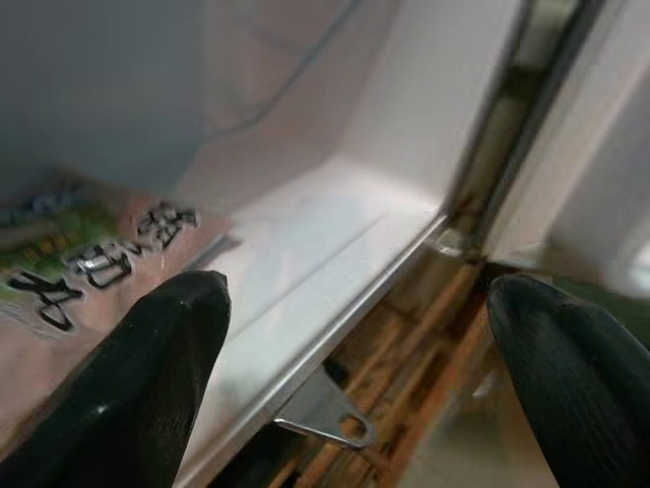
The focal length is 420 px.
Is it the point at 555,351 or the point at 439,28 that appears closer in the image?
the point at 555,351

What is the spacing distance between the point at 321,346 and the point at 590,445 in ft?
0.522

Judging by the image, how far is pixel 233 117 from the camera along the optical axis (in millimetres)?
366

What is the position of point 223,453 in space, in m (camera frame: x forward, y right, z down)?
(0.168, -0.043, 0.085)

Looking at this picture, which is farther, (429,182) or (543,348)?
(429,182)

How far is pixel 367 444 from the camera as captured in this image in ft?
0.684

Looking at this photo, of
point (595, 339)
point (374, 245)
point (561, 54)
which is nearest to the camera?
point (595, 339)

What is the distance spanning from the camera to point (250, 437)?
7.38 inches

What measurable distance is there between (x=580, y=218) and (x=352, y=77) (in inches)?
7.16

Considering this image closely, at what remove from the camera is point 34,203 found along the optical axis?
0.225 metres

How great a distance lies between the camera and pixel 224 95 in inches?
13.91

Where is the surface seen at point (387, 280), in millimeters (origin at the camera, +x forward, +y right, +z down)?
(265, 38, 22)

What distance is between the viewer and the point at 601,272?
231 millimetres

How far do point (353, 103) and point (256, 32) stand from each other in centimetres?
9.7

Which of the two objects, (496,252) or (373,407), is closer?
(373,407)

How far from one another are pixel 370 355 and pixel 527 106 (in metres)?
0.182

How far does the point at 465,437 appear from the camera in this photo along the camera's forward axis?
88.6 centimetres

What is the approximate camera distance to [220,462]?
16.7 centimetres

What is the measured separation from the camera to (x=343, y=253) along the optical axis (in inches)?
10.60

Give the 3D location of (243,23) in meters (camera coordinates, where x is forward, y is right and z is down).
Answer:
(0.321, -0.067, -0.175)

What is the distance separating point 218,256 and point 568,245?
213mm

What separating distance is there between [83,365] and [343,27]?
29.0cm

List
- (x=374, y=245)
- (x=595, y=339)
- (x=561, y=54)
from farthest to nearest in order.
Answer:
(x=374, y=245) > (x=561, y=54) > (x=595, y=339)
